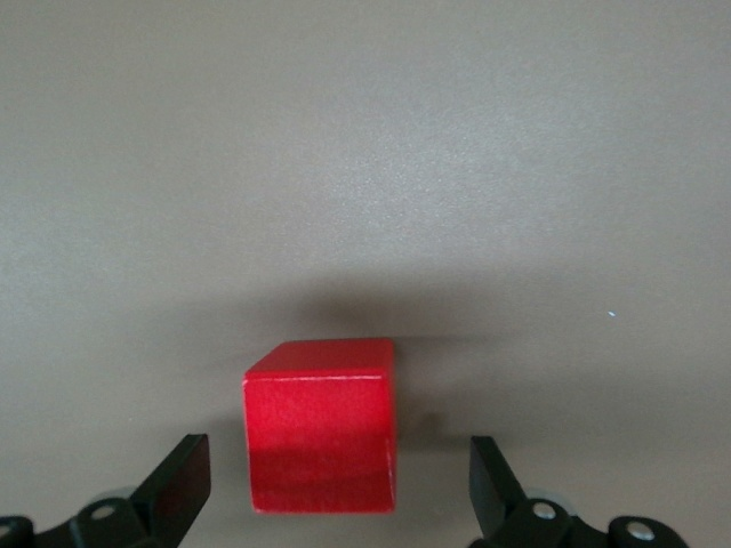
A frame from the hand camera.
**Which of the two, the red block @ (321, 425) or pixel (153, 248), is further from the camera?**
Pixel (153, 248).

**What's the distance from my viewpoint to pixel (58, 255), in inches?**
7.5 in.

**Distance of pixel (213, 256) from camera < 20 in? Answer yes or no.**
Yes.

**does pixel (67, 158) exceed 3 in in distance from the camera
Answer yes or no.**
Yes.

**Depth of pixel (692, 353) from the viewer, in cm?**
17.5 cm.

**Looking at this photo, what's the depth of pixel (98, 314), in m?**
0.191 m.

